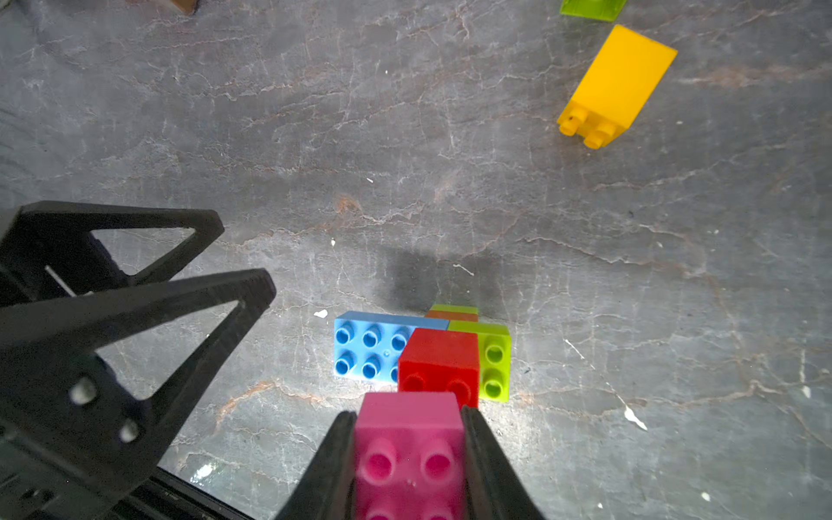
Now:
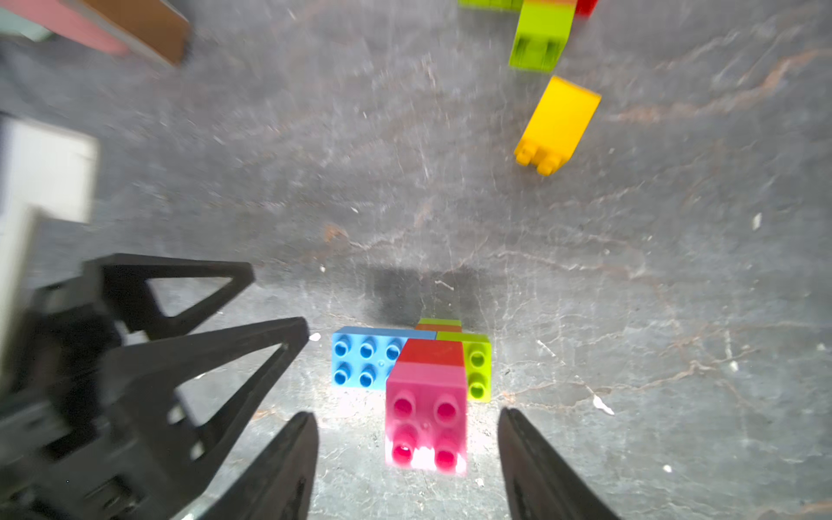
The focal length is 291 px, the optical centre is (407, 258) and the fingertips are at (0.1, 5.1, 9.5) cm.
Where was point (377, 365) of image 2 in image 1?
[382, 354]
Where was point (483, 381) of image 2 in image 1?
[501, 378]
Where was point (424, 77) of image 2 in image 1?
[456, 28]
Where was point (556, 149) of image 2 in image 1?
[611, 116]
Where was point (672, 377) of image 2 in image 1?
[724, 396]
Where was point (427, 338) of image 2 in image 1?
[437, 328]
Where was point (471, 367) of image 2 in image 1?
[487, 362]
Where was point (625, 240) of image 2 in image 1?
[685, 233]
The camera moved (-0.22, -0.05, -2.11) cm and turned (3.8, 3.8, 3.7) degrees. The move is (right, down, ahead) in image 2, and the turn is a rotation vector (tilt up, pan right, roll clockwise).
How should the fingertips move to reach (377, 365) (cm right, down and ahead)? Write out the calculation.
In image 1: (382, 354)
Lens distortion: small, but non-square pixels can throw off triangulation
Depth by eye ≈ 17.3 cm
Right of the camera ≈ -1.8 cm
Down from the camera ≈ 5.9 cm
Offset = (right, down, depth) - fingertips = (-1.8, 5.9, 17.3) - (0.1, 5.1, 9.5) = (-1.9, 0.8, 7.8) cm
Is that point where the fingertips would close? no
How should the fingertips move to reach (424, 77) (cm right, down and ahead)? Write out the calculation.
In image 1: (456, 28)
Lens distortion: small
With the camera's turn undone = (456, 28) rotated by (-3.8, -3.8, -3.7) degrees = (421, 57)
Shift in y = 57 - 77 = -20 px
Pixels from centre = 57 - 258 = -201 px
Depth = (focal length * move down - pixels from centre * move ahead) / shift = (291 * (-0.05) - (-201) * (-2.11)) / (-20) = (-14.55 - 424.11) / (-20) = -438.66 / (-20) = 21.9 cm
Right of the camera ≈ 1.2 cm
Down from the camera ≈ -12.7 cm
Offset = (right, down, depth) - fingertips = (1.2, -12.7, 21.9) - (0.1, 5.1, 9.5) = (1.1, -17.8, 12.4) cm
Is that point where the fingertips would close? no
